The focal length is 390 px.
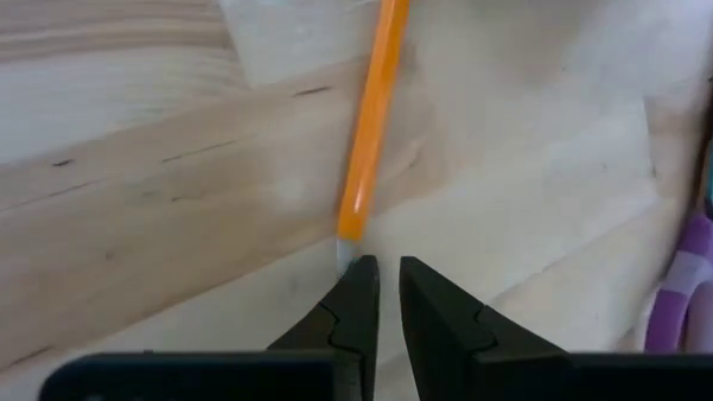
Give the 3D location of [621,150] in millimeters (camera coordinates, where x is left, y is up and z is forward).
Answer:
(-101, 19, 146)

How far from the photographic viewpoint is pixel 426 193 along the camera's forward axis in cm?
11.7

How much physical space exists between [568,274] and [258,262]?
0.113 metres

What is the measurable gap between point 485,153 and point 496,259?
0.117 ft

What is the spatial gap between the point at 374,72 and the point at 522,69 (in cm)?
5.4

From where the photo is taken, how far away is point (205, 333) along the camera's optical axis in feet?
0.319

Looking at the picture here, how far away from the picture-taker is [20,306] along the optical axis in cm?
8.3

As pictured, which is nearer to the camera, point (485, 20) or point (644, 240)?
point (485, 20)

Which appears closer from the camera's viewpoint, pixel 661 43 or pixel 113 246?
pixel 113 246

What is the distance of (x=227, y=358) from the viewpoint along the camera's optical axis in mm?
35

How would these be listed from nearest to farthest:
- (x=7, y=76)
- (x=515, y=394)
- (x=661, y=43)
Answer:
(x=515, y=394) < (x=7, y=76) < (x=661, y=43)

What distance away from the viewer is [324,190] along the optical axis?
0.345 feet

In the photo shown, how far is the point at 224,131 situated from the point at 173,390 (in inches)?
2.79

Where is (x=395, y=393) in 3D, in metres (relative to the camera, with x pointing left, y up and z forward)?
(-0.012, -0.060, 0.119)

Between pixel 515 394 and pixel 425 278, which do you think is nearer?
pixel 515 394

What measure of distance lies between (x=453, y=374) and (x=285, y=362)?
41mm

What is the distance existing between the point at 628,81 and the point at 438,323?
13.2cm

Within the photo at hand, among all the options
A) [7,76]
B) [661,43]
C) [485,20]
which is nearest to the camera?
[7,76]

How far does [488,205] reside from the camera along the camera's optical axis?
12.6 centimetres

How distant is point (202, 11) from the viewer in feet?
0.297

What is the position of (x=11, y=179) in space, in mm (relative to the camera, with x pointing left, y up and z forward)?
(73, 4, 80)

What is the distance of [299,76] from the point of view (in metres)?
0.100

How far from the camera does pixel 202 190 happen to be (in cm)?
9.4
